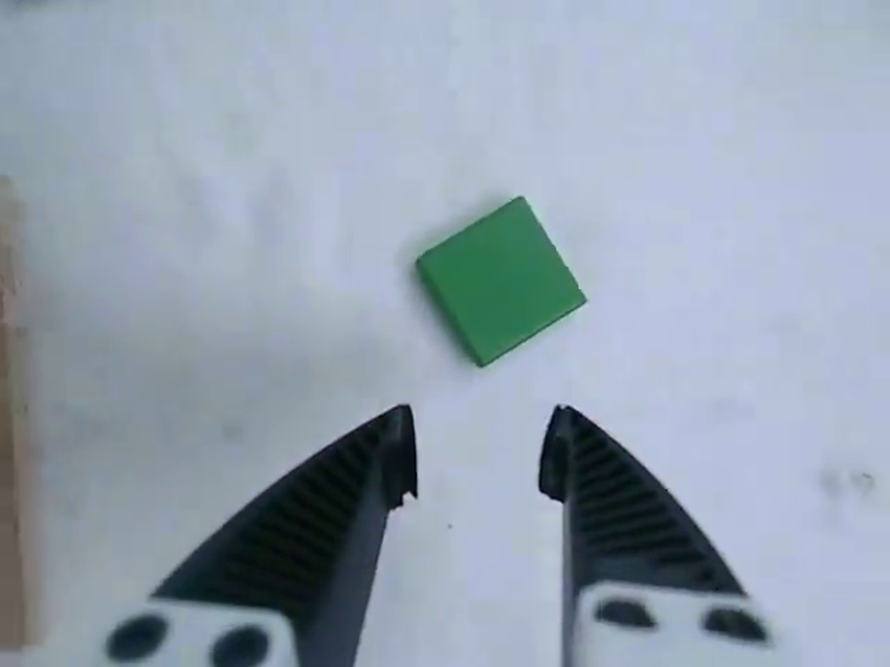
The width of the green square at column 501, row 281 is 3.6 cm.
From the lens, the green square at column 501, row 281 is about 17.4 cm away.
